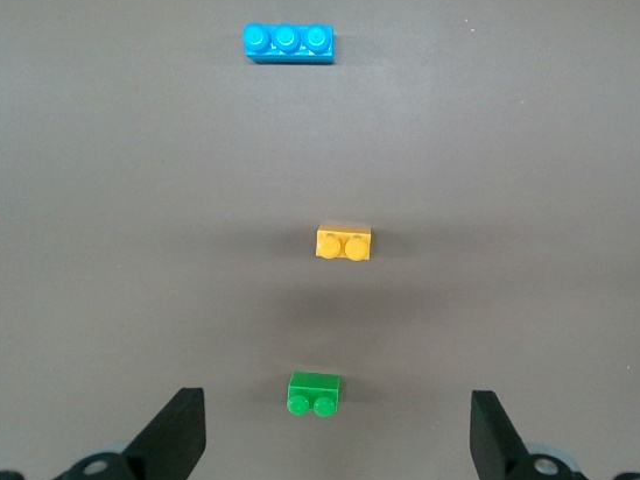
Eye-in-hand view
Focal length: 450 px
How far in front of the end effector tip, along its axis, is the green two-stud brick @ (313,393) in cm? Round it.
Answer: 38 centimeters.
Which way must you shift to be aligned with the blue three-stud brick @ (289,41): left or right?
Answer: Left.
Fingertips: closer than 20 centimeters to the yellow block? (Y/N)
Answer: N.
left/right distance from the fingertips to the green two-stud brick @ (313,393)
[cm] Round it.
Answer: 6 centimeters to the left.
